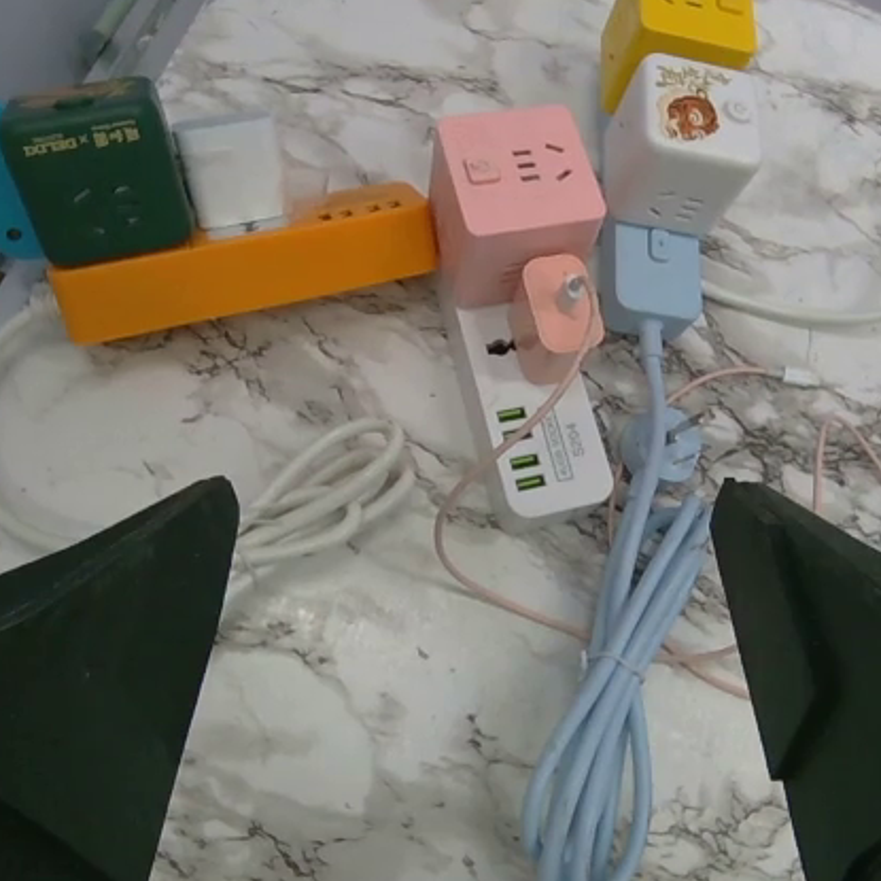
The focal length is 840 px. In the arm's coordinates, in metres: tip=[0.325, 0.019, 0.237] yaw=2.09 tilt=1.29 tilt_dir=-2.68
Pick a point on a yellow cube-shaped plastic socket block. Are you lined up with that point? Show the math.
Yellow cube-shaped plastic socket block: pixel (684, 3)
Where the gripper would land, going straight down: (394, 644)
Error right in the image ≈ 0.113 m
Error up in the image ≈ 0.284 m
Image right, in the arm's axes = (cos(yaw), sin(yaw)) = (cos(2.09), sin(2.09)) = (-0.496, 0.868)
Image up, in the arm's axes = (-sin(yaw), cos(yaw)) = (-0.868, -0.496)
Move = error right × image right + error up × image up = 0.113 × (-0.496, 0.868) + 0.284 × (-0.868, -0.496) = (-0.303, -0.043) m
New position = tip + move = (0.325, 0.019) + (-0.303, -0.043) = (0.022, -0.024) m
Length of the move = √((-0.303)² + (-0.043)²) = 0.306 m
Lined up (within 0.02 m)? 0.306 ≥ 0.02, so no
